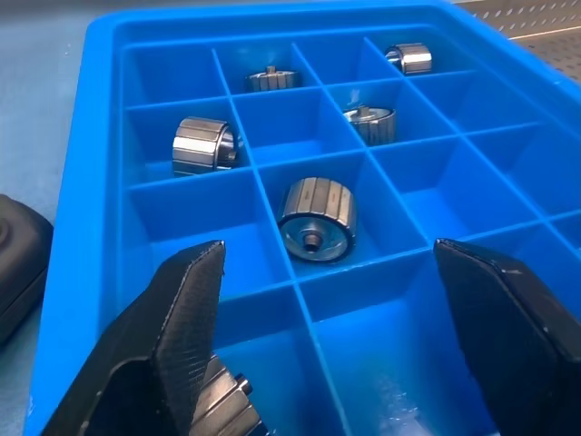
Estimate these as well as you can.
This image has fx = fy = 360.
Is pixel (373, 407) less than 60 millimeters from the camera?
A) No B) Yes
A
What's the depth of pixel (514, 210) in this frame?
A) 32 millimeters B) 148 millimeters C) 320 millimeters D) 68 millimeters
B
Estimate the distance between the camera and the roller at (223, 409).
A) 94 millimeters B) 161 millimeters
A
